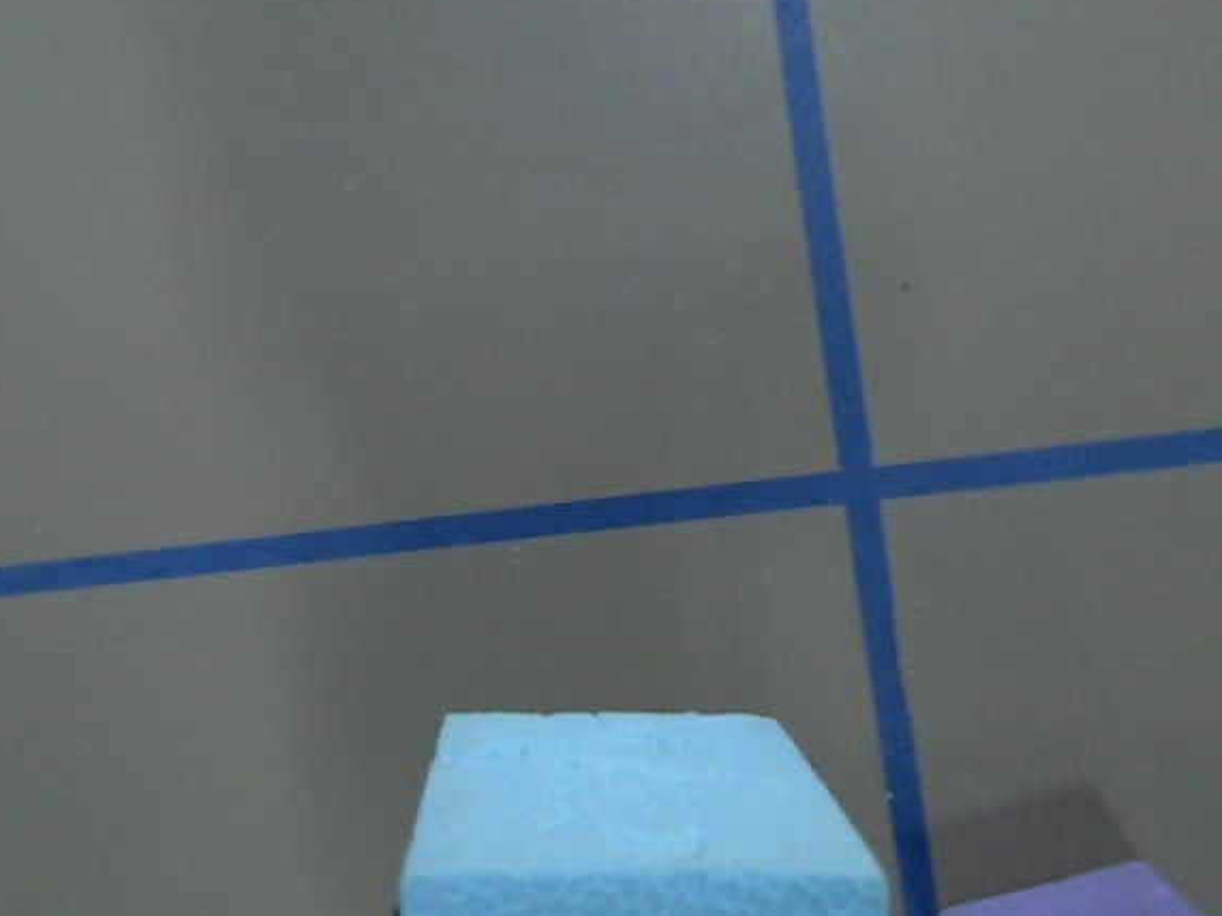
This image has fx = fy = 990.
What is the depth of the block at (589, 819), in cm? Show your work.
Actual span ≈ 4.9 cm
Edges: (418, 819), (846, 819)
Span in the image = 846 - 418 = 428 px
Distance from the camera = focal length · actual span / span in the image = 990 · 4.9 / 428 = 11.3 cm
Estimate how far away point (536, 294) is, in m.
0.31
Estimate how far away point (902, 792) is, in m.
0.29
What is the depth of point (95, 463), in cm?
32.7
